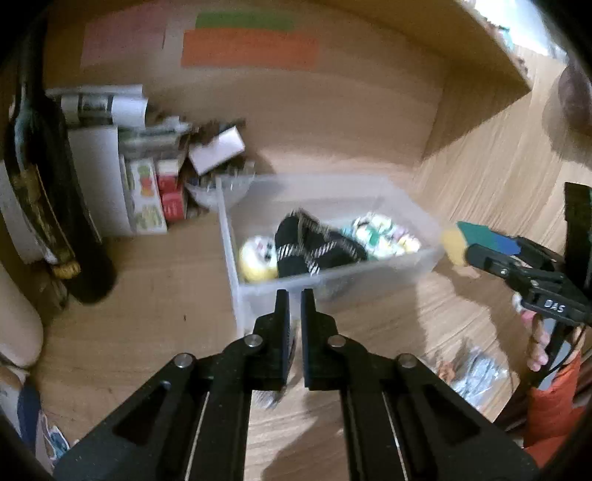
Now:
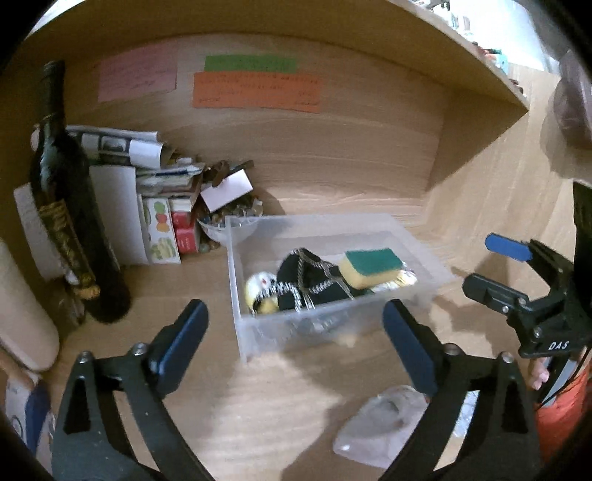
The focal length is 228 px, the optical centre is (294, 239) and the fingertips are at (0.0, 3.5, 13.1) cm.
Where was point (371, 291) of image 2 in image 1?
[374, 255]
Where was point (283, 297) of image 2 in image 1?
[282, 262]
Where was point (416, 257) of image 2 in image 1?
[415, 225]
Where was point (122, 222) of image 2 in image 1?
[103, 190]
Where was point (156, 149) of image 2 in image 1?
[141, 106]
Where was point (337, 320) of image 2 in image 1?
[342, 286]
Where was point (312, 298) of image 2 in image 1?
[314, 262]
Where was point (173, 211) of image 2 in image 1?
[158, 173]
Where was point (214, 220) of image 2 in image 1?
[202, 183]
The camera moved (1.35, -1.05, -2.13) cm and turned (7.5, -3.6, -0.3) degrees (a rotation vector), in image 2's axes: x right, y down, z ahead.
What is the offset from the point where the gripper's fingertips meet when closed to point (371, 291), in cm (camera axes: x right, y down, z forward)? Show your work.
Same point in image 1: (374, 255)
Lens distortion: small
Corrected for the turn = (374, 255) rotated by (-7.5, 3.6, 0.3) degrees = (392, 287)
Parallax in x = 392 - 371 = 21 px
Pixels from centre = 392 - 294 = 98 px
Depth = (focal length * move right - pixels from centre * move ahead) / parallax = (228 * 1.35 - 98 * (-2.13)) / 21 = (307.8 - (-208.74)) / 21 = 516.54 / 21 = 24.6 cm
Right of the camera ~ 8.8 cm
Down from the camera ~ 5.9 cm
From the fingertips = (right, down, depth) - fingertips = (8.8, 5.9, 24.6) - (0.0, 3.5, 13.1) = (8.8, 2.4, 11.5) cm
If I closed now, would that point be between the fingertips? no
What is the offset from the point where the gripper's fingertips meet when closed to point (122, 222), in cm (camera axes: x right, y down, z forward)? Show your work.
Same point in image 1: (103, 190)
Lens distortion: too large to triangulate
Depth by eye ~ 23.2 cm
Right of the camera ~ -22.2 cm
Down from the camera ~ -2.2 cm
From the fingertips = (right, down, depth) - fingertips = (-22.2, -2.2, 23.2) - (0.0, 3.5, 13.1) = (-22.2, -5.7, 10.1) cm
If I closed now, would that point be between the fingertips? no
